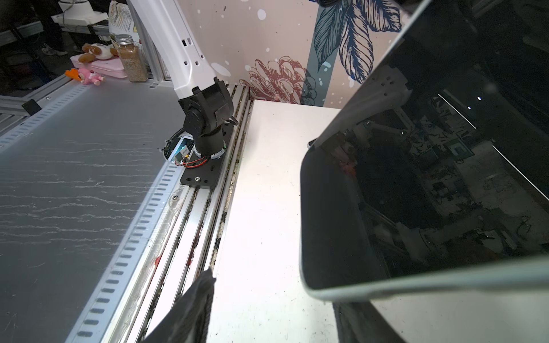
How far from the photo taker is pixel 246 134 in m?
0.51

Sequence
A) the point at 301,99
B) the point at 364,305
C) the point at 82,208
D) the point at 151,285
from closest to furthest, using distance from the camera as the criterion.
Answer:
the point at 364,305
the point at 151,285
the point at 82,208
the point at 301,99

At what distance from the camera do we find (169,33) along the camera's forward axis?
0.28 metres

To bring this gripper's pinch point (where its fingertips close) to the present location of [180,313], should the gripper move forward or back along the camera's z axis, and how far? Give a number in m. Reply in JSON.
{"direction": "back", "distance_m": 0.028}

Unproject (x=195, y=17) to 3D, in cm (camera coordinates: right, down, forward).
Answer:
(-22.3, -40.0, 54.7)

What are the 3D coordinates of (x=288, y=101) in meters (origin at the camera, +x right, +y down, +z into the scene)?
(0.055, -0.227, 0.698)

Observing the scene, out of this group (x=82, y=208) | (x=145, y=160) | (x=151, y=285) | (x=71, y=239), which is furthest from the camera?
(x=145, y=160)

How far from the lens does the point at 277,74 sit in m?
0.64

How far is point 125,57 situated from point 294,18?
49.9 cm

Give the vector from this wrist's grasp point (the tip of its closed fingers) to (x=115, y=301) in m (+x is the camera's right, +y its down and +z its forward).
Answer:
(-0.215, 0.120, 0.168)

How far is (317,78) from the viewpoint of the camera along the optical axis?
2.092 feet

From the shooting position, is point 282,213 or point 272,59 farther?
point 272,59

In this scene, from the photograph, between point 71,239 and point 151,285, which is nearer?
point 151,285

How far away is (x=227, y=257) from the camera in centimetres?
31.1

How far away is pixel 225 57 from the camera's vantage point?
0.61 m

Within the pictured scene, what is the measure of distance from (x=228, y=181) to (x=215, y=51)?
1.397 feet

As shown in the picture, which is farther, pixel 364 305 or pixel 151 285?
pixel 151 285

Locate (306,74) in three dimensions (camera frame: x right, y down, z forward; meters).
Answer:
(0.109, -0.287, 0.632)

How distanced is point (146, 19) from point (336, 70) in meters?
0.52

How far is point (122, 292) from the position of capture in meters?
0.27

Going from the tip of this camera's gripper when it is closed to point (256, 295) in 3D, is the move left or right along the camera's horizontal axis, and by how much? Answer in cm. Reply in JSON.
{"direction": "left", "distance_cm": 2.4}

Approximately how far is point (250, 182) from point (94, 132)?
0.40m

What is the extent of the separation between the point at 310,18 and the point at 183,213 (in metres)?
0.56

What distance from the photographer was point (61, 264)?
0.28 m

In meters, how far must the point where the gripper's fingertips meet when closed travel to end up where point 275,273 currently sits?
0.23

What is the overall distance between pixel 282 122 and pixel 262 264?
1.201ft

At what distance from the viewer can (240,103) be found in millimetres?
598
